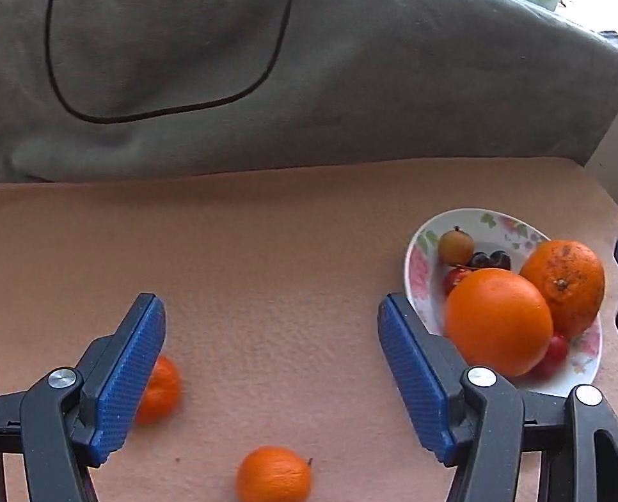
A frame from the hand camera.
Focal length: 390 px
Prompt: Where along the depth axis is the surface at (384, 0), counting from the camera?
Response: From where the picture was taken, the surface at (384, 0) is about 23.4 cm away.

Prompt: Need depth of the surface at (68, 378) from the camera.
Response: The distance from the camera to the surface at (68, 378) is 7.2 cm.

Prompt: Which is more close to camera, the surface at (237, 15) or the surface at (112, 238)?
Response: Looking at the surface at (237, 15) and the surface at (112, 238), the camera sits closer to the surface at (237, 15).

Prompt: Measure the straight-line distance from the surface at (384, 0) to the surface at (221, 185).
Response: The surface at (221, 185) lies at a distance from the surface at (384, 0) of about 19.3 cm.

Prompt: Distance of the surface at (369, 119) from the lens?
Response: The camera is separated from the surface at (369, 119) by 29.9 cm.

